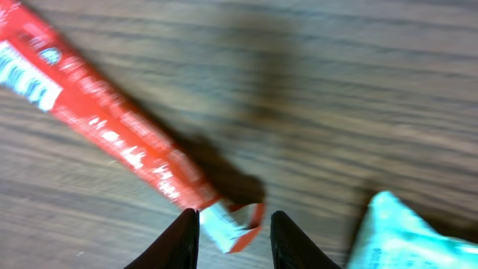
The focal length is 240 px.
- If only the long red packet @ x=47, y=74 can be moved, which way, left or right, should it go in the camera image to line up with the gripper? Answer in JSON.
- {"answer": "right"}
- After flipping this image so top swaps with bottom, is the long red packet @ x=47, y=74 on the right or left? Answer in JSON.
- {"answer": "left"}
